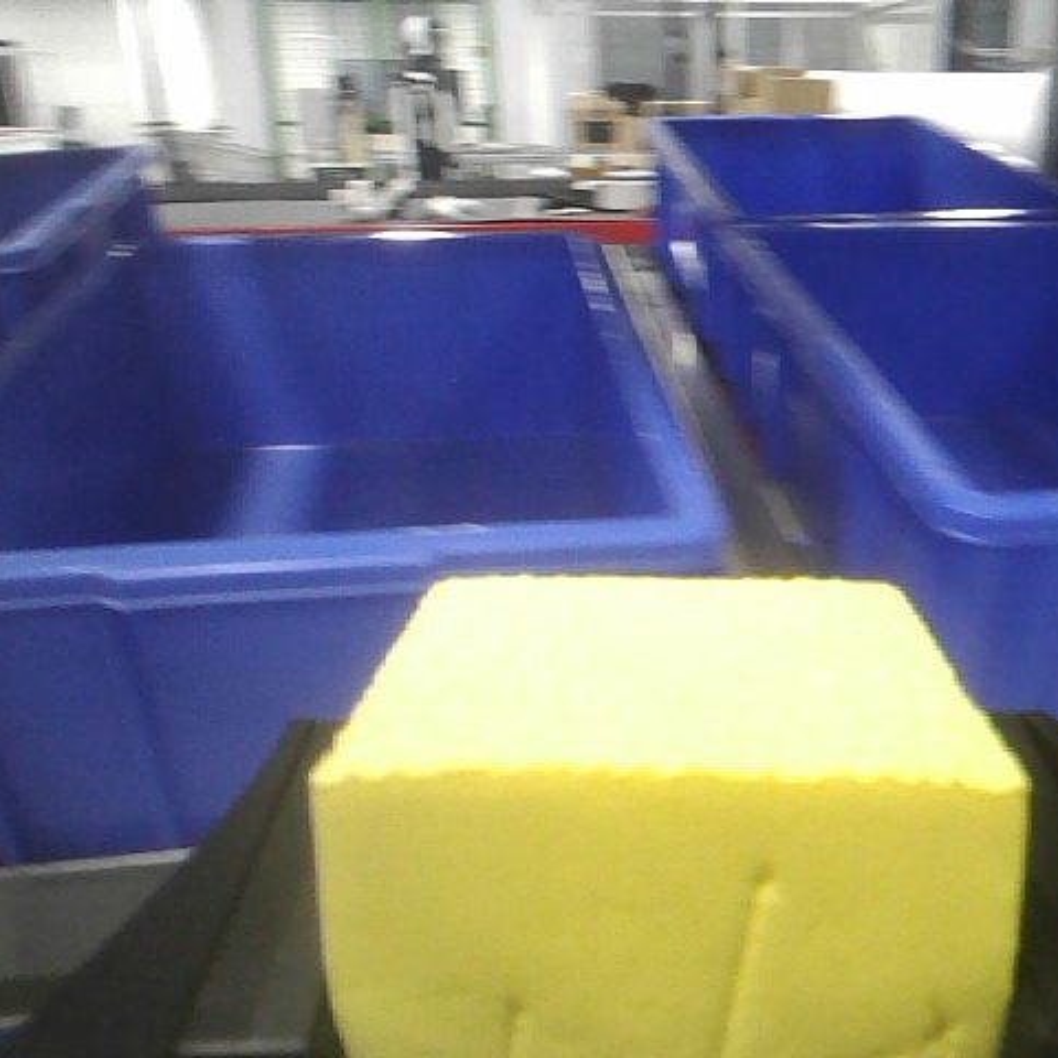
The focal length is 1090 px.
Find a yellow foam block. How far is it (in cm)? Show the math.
Pixel: (635, 816)
Endpoints: (314, 817), (1026, 817)
Span in the image = 1026 − 314 = 712 px
Physical span ≈ 5.1 cm
Distance = focal length × physical span ÷ span in the image = 1090 × 5.1 ÷ 712 = 7.8 cm
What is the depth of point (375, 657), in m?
0.432
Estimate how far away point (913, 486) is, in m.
0.488
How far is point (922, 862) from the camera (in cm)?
7.8
